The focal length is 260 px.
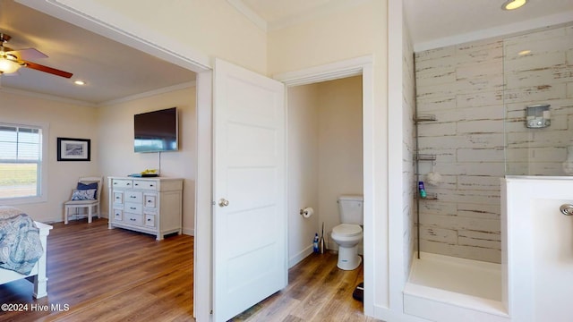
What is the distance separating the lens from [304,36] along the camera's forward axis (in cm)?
240

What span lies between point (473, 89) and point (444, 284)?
194 cm

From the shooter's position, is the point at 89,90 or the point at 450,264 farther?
the point at 89,90

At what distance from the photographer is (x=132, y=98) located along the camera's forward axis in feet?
17.2

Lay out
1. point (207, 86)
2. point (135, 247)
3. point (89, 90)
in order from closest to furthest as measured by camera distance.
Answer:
point (207, 86), point (135, 247), point (89, 90)

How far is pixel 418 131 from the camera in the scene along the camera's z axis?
9.82ft

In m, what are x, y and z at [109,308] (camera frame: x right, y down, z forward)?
(-1.45, 1.21, 2.18)

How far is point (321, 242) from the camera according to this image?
350 cm

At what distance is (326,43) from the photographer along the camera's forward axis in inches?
90.2

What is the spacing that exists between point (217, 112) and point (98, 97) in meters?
4.92

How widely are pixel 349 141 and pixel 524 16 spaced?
1.96m

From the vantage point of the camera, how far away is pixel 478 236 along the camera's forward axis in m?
2.71

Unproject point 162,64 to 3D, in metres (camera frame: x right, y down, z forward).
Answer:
(-1.66, -1.29, 3.55)

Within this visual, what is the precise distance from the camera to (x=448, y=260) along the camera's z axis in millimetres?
2822

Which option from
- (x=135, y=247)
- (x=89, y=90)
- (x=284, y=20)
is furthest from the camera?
(x=89, y=90)

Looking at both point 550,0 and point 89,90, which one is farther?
point 89,90

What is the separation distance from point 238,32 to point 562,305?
2961 millimetres

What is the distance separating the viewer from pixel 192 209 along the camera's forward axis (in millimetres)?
4430

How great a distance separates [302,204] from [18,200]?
5.22 m

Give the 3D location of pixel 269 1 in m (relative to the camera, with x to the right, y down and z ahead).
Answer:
(-0.14, -1.33, 2.21)

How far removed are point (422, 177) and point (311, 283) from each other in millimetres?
1666

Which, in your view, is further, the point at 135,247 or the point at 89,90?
the point at 89,90

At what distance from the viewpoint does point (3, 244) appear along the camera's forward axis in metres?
2.12
